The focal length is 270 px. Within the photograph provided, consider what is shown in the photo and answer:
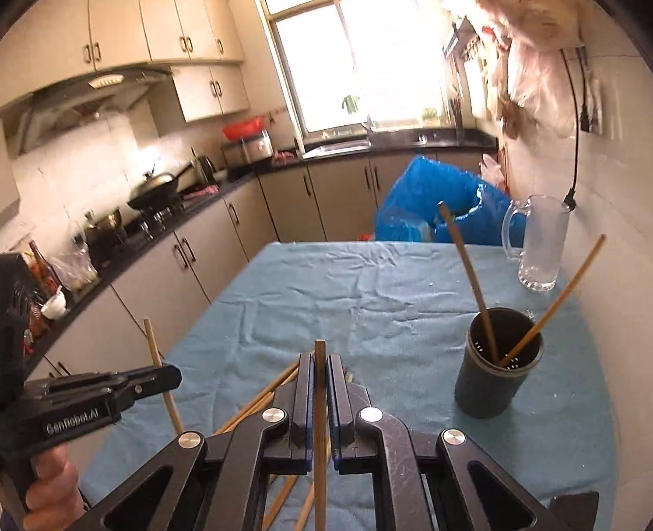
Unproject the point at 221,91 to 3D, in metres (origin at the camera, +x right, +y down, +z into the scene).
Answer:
(-0.746, -1.313, 1.572)

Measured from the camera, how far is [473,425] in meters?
0.222

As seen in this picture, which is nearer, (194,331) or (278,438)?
(278,438)

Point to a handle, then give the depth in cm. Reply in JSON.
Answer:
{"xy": [507, 233], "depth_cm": 39.3}

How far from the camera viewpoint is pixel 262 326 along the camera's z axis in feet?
1.429

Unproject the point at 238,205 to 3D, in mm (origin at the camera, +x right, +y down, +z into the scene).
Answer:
(-510, -360, 1486)

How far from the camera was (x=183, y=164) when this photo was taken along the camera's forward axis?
1.675 meters

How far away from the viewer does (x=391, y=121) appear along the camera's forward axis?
1758mm

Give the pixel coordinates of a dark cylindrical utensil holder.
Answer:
(497,366)

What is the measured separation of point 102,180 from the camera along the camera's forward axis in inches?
42.49

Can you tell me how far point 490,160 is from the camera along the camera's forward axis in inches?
37.31

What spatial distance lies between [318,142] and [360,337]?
1868 mm

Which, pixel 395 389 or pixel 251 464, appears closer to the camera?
pixel 251 464

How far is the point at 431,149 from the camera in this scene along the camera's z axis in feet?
4.054

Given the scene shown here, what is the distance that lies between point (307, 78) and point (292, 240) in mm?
1332

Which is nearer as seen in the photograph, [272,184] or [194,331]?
[194,331]

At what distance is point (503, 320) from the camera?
9.06 inches

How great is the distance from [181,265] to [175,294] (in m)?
0.138

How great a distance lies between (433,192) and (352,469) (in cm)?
79.9
